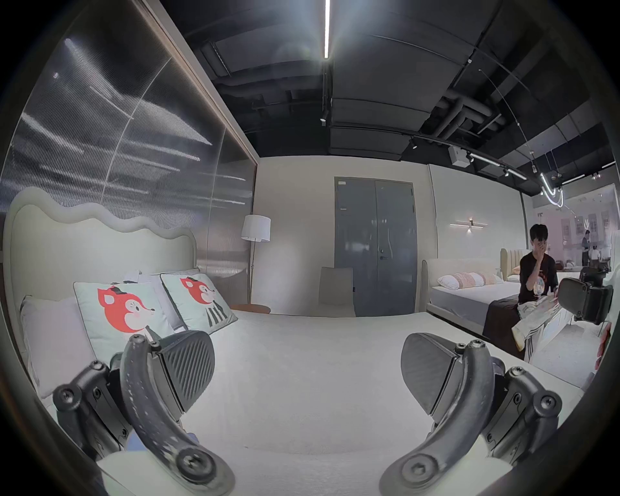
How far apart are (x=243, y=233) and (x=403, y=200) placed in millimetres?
2629

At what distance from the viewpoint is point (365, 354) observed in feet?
2.332

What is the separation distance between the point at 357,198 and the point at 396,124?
1.357m

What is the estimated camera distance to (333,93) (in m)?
1.605

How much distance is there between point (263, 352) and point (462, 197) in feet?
13.585

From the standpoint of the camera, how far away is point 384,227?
9.417 ft

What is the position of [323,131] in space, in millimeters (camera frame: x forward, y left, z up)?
(3039, -248, 2208)

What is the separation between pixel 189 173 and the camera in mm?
1339

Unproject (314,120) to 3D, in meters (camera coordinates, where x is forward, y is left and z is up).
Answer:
(3.044, -0.072, 2.500)

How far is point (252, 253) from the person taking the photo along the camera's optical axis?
2.953 meters

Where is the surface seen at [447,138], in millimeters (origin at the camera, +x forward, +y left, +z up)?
(2615, -2801, 2246)

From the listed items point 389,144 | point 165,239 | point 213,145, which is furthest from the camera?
point 389,144

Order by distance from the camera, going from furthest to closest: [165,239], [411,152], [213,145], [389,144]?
1. [411,152]
2. [389,144]
3. [213,145]
4. [165,239]

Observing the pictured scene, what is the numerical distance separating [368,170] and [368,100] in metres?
1.395

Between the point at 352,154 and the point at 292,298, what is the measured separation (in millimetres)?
2670

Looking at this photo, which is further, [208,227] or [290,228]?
[290,228]

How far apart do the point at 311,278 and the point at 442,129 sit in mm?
3756

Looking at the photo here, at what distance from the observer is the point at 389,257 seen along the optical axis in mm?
2836

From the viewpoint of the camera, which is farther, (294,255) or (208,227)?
(294,255)

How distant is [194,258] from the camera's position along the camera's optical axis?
138.6 centimetres

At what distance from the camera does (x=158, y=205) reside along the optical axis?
1.005m

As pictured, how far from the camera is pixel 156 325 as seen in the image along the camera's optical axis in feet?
1.633
